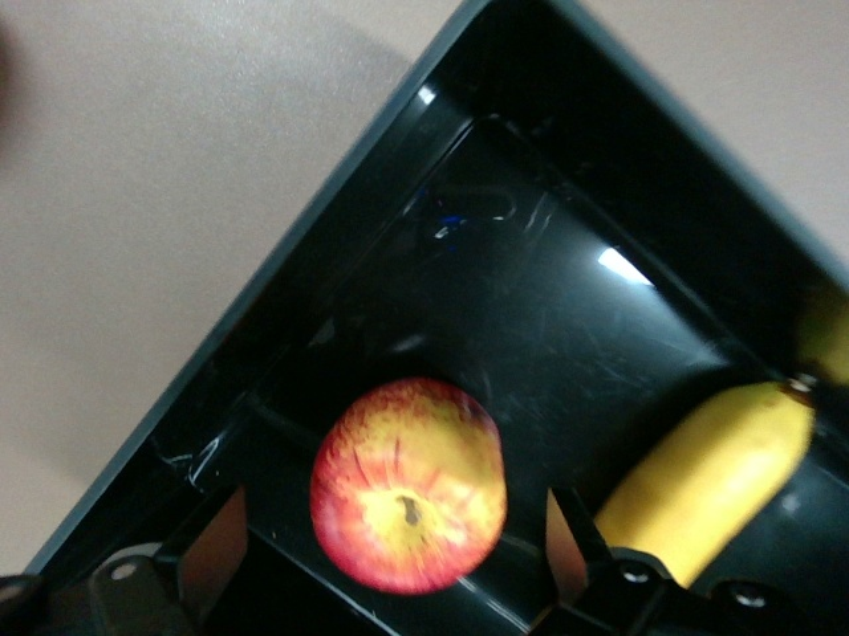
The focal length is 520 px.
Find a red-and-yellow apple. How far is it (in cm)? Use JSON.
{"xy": [409, 484], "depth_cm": 16.8}
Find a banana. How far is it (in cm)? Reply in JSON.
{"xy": [710, 477], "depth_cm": 20.0}
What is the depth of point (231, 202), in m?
0.215
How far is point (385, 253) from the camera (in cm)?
21.6
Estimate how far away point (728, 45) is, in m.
0.190
